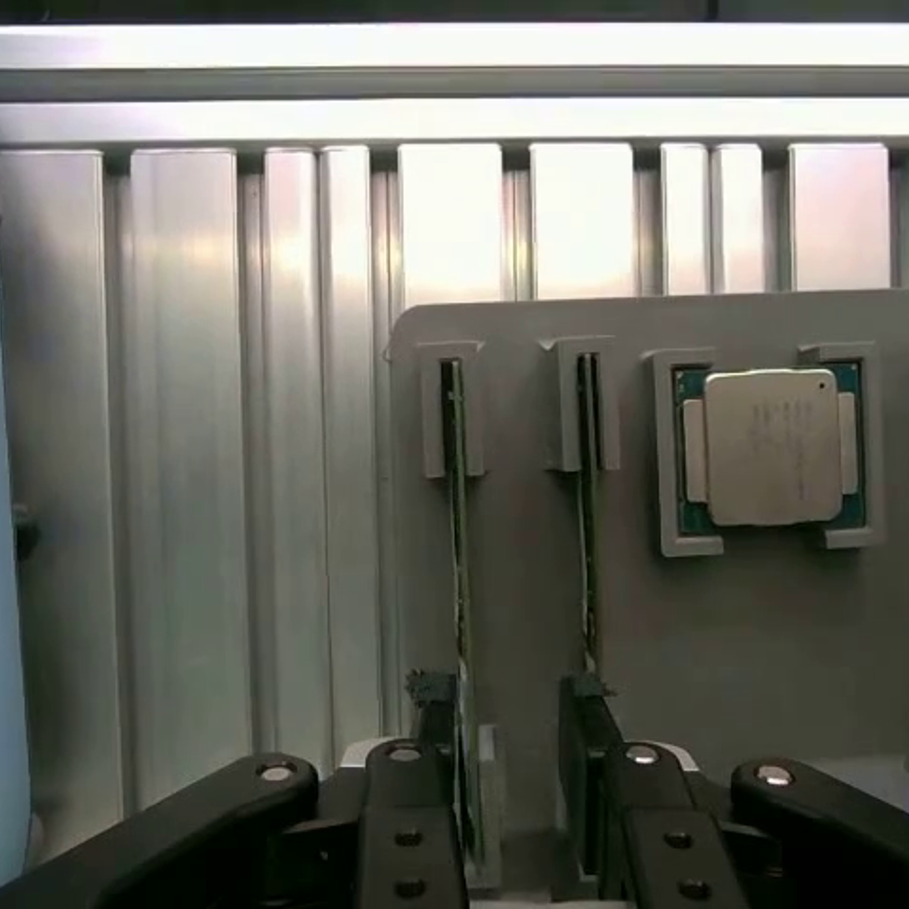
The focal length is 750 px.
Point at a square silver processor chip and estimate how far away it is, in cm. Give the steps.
Location: (771, 417)
Edges: (771, 369), (775, 525)
Apparent size = sqrt((775 - 771)^2 + (525 - 369)^2) = 156 px
Real size ≈ 4.3 cm
Distance = focal length * real size / apparent size = 750 * 4.3 / 156 = 20.7 cm
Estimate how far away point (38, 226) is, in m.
0.222
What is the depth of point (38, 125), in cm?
22.0
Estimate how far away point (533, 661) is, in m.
0.218
